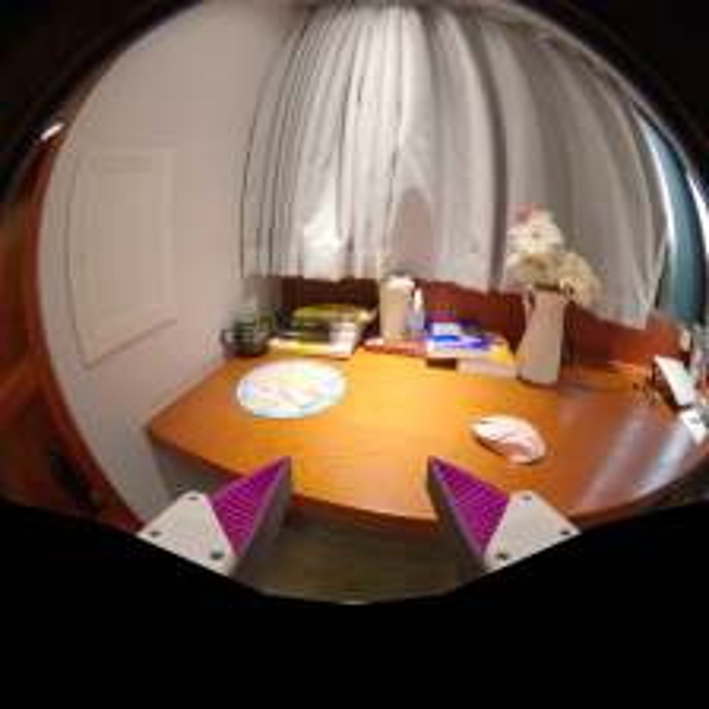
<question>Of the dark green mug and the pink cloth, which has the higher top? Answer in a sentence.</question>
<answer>The one that's taller is the dark green mug.</answer>
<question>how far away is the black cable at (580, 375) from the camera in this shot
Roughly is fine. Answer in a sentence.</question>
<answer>The camera sees the black cable at (580, 375) at a depth of 0.57 m.</answer>
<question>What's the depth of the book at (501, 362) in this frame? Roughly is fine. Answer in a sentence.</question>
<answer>As far as I can tell, the book at (501, 362) is 0.57 m from the camera.</answer>
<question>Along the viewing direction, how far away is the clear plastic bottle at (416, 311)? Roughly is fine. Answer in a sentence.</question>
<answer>The range from the camera to the clear plastic bottle at (416, 311) is 0.65 m.</answer>
